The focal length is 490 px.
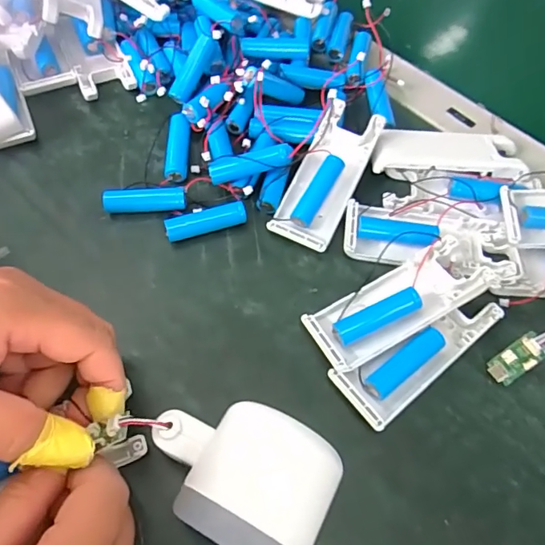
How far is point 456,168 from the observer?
32.3cm

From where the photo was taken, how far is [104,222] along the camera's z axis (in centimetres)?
30.7

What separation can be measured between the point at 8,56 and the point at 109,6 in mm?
87

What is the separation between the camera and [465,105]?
366 mm

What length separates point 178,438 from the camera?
0.22 m

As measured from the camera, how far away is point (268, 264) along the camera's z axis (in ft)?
0.99

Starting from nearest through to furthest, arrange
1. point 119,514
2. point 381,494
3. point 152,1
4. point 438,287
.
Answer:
point 119,514 < point 381,494 < point 438,287 < point 152,1

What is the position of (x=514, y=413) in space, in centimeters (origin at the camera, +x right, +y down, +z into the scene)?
(13.3, 7.7, 26.7)

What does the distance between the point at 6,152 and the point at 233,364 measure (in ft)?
0.70

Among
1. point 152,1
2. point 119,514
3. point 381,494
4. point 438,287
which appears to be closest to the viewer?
point 119,514

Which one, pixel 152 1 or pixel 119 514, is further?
pixel 152 1

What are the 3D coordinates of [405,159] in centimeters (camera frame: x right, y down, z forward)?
(8.8, -7.5, 32.0)

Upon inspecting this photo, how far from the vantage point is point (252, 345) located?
0.911 feet

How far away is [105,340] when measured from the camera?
217mm

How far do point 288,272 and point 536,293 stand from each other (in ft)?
0.49

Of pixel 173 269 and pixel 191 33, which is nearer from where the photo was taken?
pixel 173 269

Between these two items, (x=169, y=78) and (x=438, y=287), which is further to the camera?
(x=169, y=78)

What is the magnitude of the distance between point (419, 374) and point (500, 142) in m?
0.18

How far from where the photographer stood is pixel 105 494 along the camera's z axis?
0.20m

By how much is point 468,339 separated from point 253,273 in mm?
131

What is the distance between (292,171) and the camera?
318mm

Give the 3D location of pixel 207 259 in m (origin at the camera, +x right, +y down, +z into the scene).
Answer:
(-0.040, -0.008, 0.302)

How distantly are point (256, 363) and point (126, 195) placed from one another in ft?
0.43
